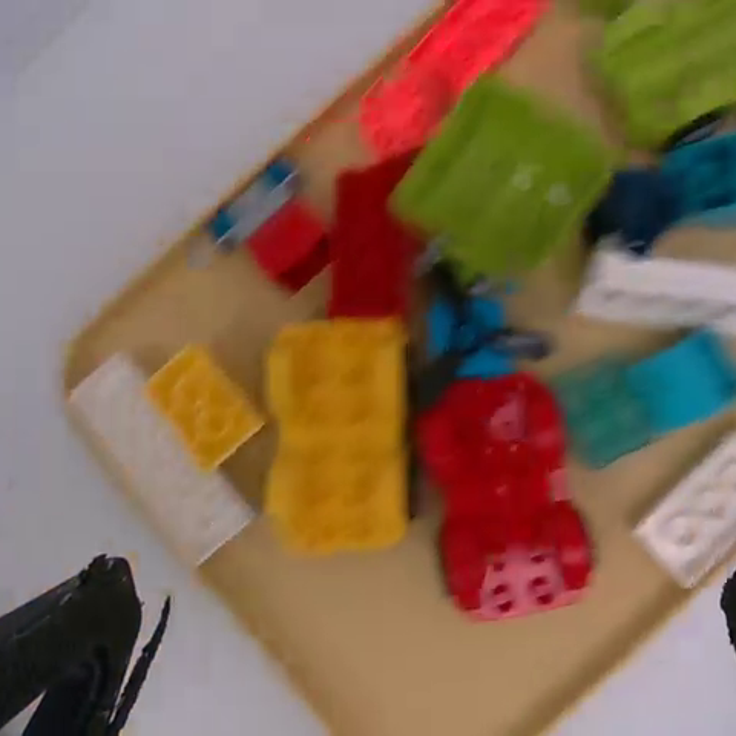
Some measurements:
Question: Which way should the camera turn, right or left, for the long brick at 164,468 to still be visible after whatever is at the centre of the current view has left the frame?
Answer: left

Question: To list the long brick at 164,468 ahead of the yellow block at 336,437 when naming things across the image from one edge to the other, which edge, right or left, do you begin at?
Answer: left

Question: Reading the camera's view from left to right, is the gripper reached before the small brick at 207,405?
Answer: no

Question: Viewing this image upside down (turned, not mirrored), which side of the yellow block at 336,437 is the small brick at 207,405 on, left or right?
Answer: right

